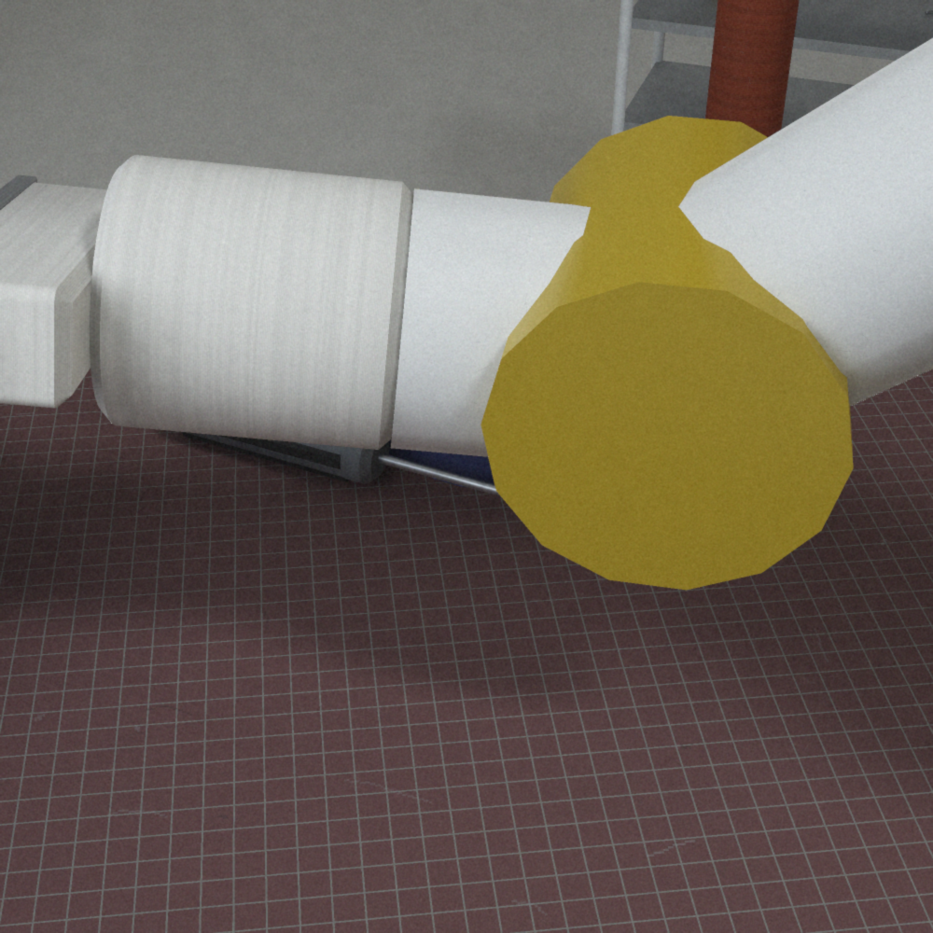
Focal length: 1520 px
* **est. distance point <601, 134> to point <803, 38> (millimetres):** 1150
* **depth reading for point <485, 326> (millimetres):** 351
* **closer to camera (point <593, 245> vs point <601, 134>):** point <593, 245>
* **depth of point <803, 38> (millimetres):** 1812
